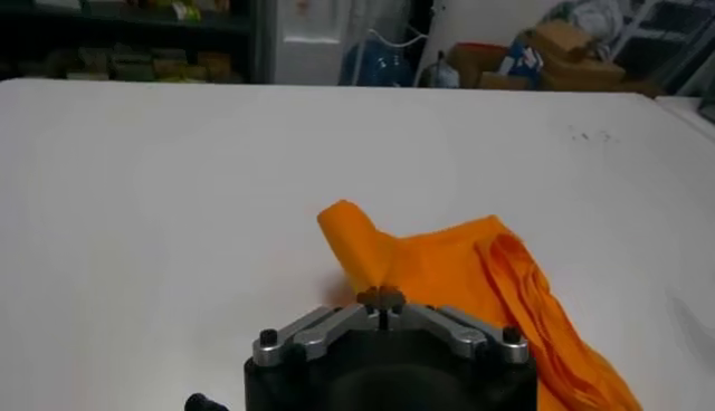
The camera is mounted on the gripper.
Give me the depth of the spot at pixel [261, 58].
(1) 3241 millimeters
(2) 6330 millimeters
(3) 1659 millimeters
(3)
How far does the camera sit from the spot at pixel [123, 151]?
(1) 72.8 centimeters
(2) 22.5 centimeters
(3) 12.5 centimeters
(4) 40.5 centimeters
(4)
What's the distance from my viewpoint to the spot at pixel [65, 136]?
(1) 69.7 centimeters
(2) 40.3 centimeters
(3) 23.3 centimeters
(2)
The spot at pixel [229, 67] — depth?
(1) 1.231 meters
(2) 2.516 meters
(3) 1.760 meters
(3)
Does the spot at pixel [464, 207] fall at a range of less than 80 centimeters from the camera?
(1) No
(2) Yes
(2)
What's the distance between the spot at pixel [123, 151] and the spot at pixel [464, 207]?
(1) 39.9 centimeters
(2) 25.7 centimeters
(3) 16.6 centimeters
(1)
